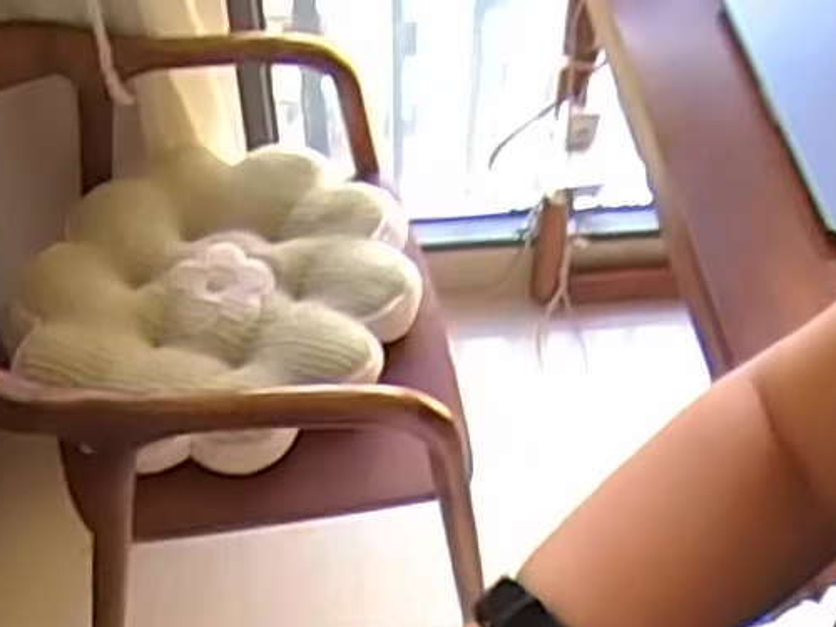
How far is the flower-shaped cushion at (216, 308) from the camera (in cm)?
119.8
